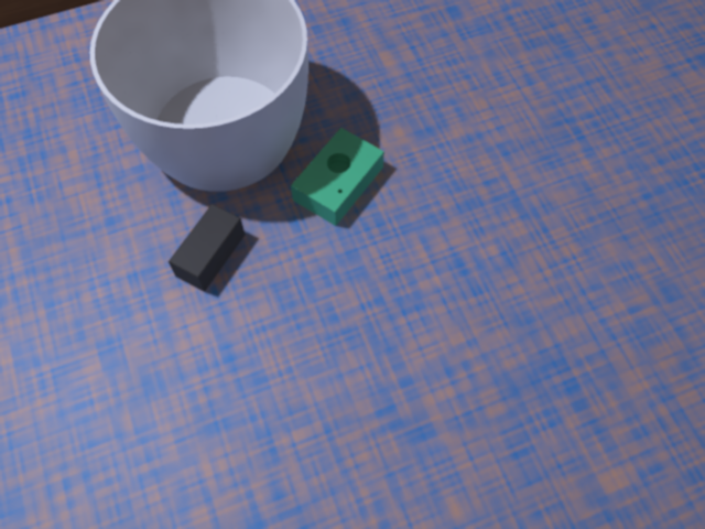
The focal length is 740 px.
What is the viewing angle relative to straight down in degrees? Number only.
27
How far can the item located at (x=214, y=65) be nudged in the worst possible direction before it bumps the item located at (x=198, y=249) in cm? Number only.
1.9
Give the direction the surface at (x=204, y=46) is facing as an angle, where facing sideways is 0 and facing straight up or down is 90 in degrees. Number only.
14
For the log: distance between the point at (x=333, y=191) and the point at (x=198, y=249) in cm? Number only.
12.1
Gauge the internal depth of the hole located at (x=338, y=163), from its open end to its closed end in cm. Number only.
1.3
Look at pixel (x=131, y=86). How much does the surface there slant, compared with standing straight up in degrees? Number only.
11
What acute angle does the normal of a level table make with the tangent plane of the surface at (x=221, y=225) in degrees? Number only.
90
